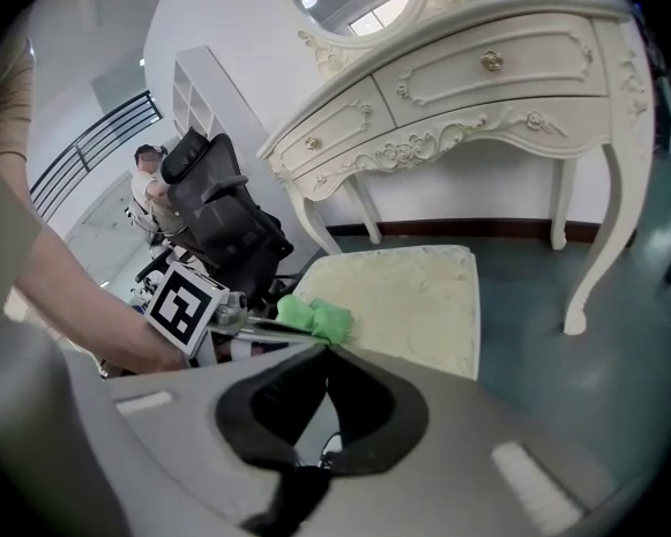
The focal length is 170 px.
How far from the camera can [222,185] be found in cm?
39.0

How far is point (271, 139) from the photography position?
431 millimetres

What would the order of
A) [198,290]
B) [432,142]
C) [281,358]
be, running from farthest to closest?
1. [432,142]
2. [198,290]
3. [281,358]

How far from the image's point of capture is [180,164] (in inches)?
25.69

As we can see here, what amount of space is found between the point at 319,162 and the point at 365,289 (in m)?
0.375

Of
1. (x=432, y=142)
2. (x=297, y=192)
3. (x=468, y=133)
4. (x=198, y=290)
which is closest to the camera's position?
(x=198, y=290)

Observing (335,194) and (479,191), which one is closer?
(479,191)

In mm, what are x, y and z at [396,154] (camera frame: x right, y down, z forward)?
(135, -247, 324)

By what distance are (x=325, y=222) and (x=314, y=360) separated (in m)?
1.427

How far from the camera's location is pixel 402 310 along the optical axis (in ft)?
0.751

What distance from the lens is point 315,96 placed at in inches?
11.20

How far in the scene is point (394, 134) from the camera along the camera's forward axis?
0.976 ft

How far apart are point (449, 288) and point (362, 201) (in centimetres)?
81.4

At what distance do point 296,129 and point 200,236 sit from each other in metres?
0.817

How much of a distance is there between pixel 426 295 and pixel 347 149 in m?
0.378

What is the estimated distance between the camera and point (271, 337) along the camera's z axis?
0.164m

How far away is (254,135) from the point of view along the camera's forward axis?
94.2 cm

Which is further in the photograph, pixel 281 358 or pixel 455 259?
pixel 455 259

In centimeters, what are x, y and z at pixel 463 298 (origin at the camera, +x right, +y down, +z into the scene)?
(16.7, 4.1, 19.9)

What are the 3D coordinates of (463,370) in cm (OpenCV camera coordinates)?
(13.7, 11.0, 15.0)

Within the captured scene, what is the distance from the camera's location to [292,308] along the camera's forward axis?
0.916ft

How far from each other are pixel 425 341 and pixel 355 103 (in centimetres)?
44.8

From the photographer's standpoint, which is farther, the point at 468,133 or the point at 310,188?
the point at 310,188
